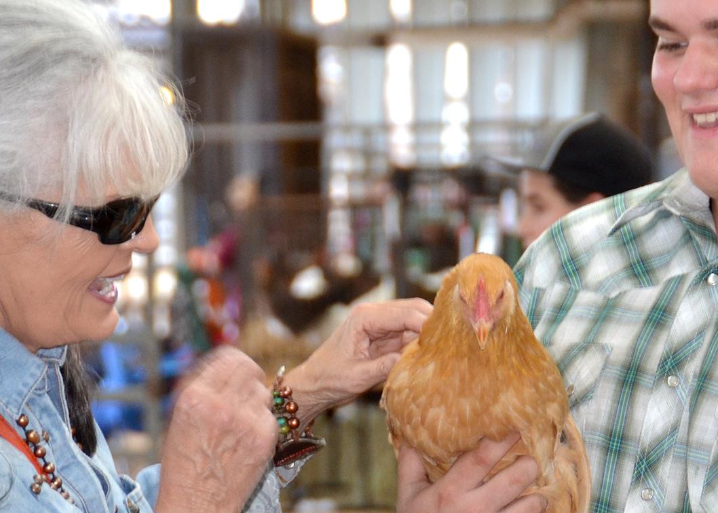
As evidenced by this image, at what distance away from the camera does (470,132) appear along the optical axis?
1654 centimetres

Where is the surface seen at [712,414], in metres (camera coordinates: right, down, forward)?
(0.41, 0.18, 1.46)

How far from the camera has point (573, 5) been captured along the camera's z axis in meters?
17.0

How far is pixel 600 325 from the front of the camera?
1662mm

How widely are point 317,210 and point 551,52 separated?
9.25 meters

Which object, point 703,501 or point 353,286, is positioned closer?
point 703,501

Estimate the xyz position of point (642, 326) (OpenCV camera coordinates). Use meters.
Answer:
(0.36, 0.09, 1.61)

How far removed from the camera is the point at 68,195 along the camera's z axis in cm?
144

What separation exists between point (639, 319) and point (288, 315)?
309 inches

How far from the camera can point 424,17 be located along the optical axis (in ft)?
61.7

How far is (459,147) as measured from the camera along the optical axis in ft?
58.8

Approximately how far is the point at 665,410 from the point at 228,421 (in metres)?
0.53

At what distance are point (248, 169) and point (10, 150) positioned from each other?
1231cm

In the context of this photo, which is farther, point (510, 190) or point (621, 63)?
point (621, 63)

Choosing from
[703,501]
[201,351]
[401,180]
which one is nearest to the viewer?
[703,501]

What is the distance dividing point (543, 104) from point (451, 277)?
57.0ft

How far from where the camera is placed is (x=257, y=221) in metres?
9.76

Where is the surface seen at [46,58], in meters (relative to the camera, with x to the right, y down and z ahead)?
(-0.34, -0.22, 1.45)

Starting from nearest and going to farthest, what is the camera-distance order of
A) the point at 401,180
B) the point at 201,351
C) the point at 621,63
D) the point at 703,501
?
the point at 703,501 < the point at 201,351 < the point at 401,180 < the point at 621,63

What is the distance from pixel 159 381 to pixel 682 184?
671 cm

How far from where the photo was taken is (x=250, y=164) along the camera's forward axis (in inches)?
541

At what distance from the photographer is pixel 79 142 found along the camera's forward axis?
4.73ft

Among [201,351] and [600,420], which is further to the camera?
[201,351]
